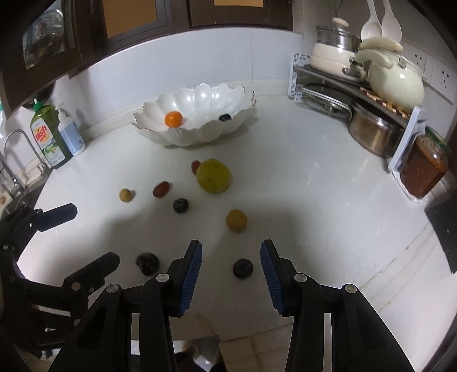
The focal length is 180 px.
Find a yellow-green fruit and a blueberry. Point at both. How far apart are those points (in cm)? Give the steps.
Yellow-green fruit: pixel (213, 174), depth ≈ 23.2 cm
Blueberry: pixel (243, 267), depth ≈ 17.6 cm
Difference across the image ≈ 11.0 cm
Depth difference = 23.2 - 17.6 = 5.6 cm
Total distance = √(difference across the image² + depth difference²) = √(11.0² + 5.6²) = 12.3 cm
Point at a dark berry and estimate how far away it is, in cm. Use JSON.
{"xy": [148, 262], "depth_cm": 17.5}
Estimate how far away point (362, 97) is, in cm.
25.6
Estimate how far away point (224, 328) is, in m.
0.145
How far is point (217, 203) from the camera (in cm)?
24.9
